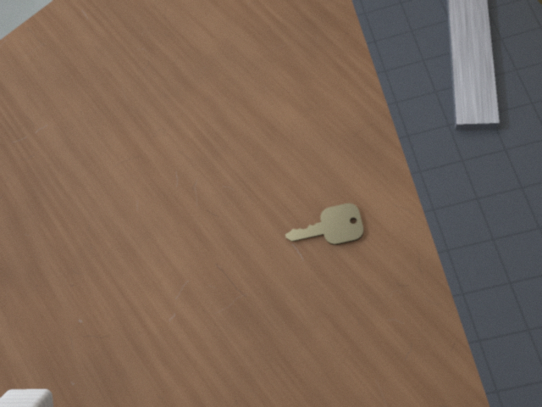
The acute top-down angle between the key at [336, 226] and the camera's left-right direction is 10 deg.
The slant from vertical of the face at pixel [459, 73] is 90 deg.
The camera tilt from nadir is 24 deg.
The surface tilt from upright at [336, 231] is 90 deg.
